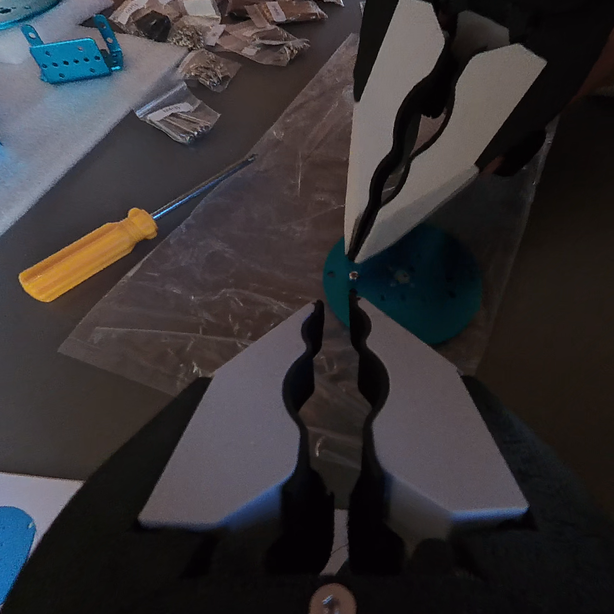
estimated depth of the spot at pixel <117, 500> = 68mm.
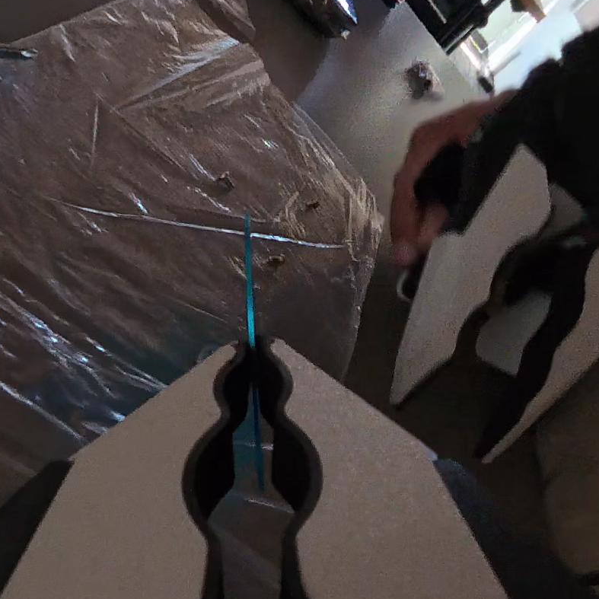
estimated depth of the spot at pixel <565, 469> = 350mm.
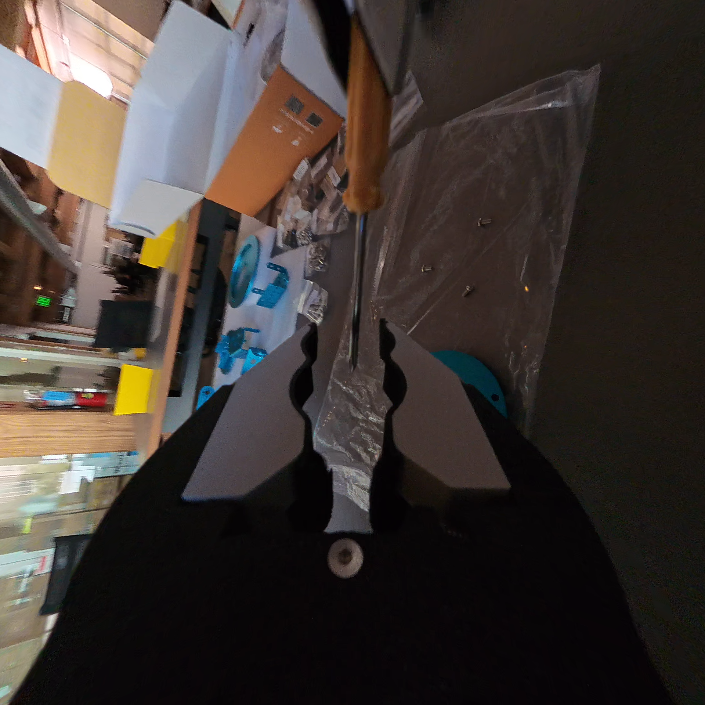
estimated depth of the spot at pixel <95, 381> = 4095mm.
